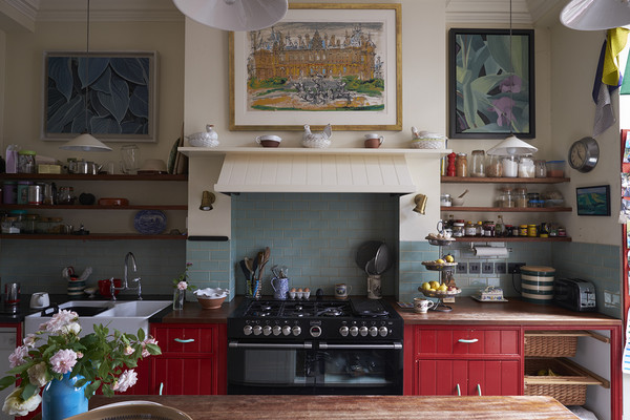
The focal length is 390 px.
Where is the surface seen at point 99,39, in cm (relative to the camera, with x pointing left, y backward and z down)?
(215, -392, -170)

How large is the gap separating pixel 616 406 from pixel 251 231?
3.29m

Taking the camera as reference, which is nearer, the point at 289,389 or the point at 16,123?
the point at 289,389

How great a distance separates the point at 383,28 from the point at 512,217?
2191 mm

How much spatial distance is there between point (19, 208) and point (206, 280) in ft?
6.13

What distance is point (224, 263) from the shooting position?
3.50 metres

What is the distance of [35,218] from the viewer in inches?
146

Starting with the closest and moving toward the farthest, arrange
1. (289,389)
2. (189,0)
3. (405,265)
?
(189,0)
(289,389)
(405,265)

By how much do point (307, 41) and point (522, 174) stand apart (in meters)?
2.33

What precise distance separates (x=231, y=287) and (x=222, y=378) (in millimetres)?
851

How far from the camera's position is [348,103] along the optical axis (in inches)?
137

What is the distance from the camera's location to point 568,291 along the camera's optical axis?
3344mm

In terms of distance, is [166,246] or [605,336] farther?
[166,246]

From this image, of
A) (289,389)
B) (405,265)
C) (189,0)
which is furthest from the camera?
(405,265)

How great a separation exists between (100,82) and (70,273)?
187 cm

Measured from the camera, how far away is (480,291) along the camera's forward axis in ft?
12.0

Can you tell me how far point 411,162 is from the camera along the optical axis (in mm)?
3500

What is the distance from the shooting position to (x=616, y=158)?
301cm

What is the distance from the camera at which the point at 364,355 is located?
9.86 feet

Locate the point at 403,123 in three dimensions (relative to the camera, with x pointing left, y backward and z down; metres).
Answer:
(-0.78, -3.48, -0.77)

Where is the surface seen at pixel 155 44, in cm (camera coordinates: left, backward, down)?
(159, -393, -165)

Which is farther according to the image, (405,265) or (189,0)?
(405,265)

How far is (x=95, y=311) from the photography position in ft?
11.3
